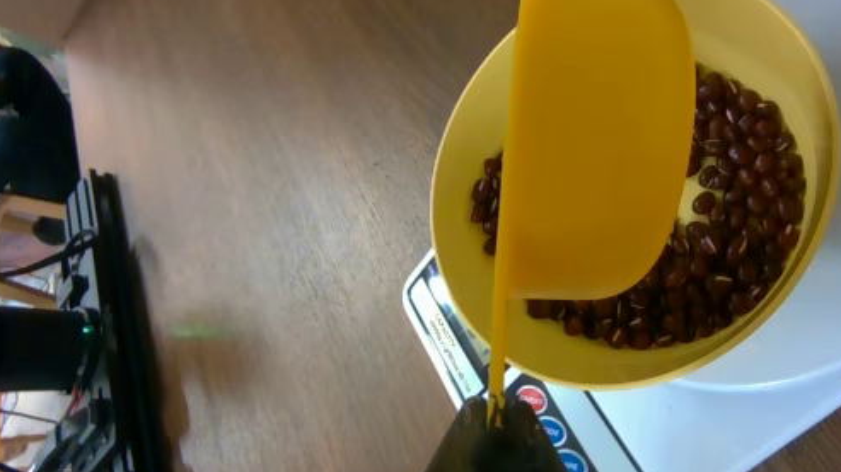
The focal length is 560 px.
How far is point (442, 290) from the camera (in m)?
0.262
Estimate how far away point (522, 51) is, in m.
0.092
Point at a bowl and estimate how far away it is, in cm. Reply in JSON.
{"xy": [753, 45], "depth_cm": 16.2}
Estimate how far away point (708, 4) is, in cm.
16.0
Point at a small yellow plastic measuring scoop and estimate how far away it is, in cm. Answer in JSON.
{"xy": [601, 108], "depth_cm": 9.4}
